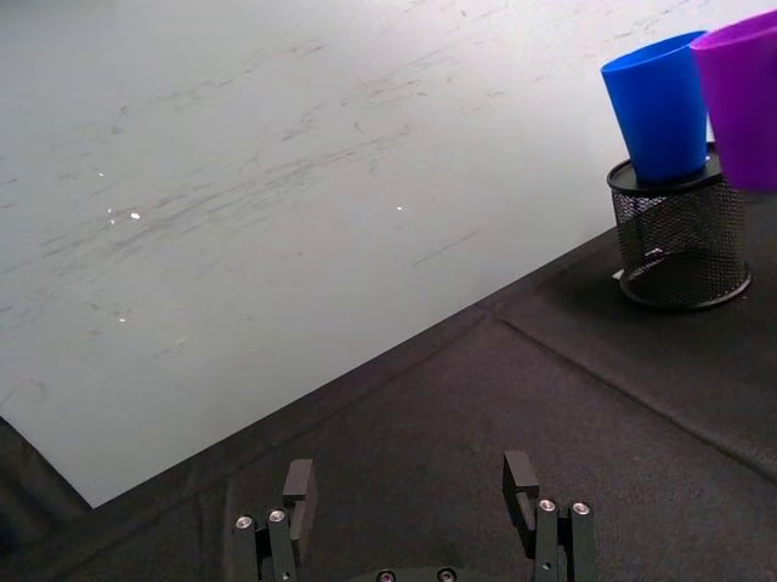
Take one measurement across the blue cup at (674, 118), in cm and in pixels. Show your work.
Actual size ≈ 9.5 cm
Endpoints: (650, 44), (693, 172)
Size in the image = √((693 - 650)² + (172 - 44)²) = 135 px
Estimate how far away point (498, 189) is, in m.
0.730
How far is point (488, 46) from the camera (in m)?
0.658
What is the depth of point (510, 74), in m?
0.679
